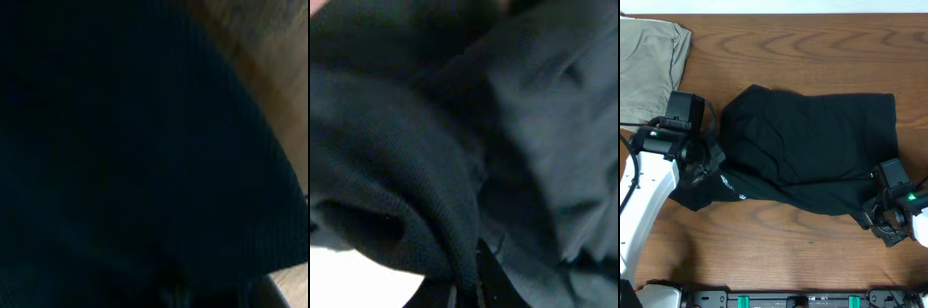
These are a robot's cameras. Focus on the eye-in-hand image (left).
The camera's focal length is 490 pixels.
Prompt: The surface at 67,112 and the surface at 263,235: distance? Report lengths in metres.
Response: 0.039 metres

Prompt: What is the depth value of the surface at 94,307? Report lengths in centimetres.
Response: 10.2 centimetres

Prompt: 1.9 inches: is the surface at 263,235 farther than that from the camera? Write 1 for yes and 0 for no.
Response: 1

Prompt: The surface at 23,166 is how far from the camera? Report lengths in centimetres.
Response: 8.8 centimetres

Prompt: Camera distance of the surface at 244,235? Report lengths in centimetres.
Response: 8.5 centimetres

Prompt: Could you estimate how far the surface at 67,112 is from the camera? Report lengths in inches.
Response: 3.2 inches

